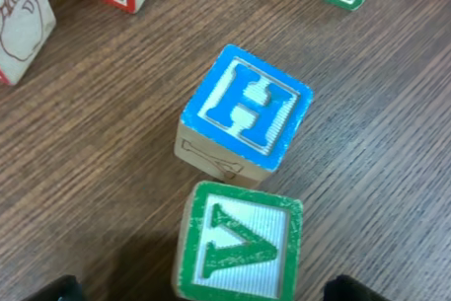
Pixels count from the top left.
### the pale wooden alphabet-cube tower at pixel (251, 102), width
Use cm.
2.9 centimeters

